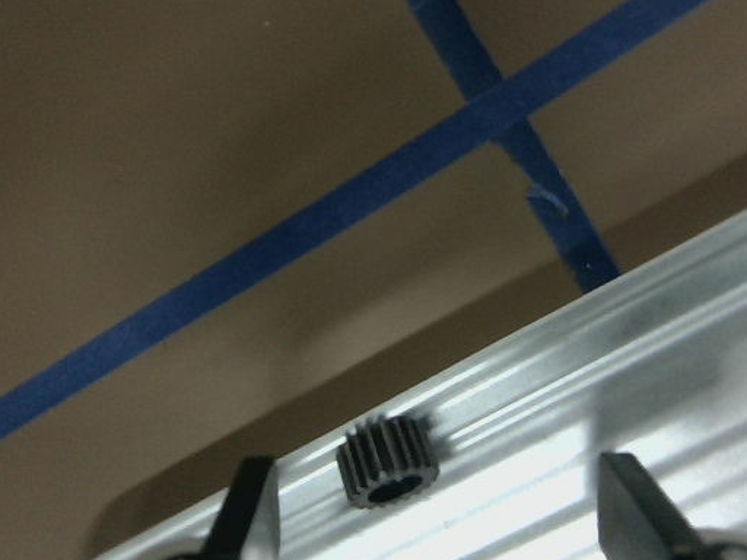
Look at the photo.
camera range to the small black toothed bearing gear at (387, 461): 14.7 cm.
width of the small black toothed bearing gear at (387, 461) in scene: 2.0 cm.
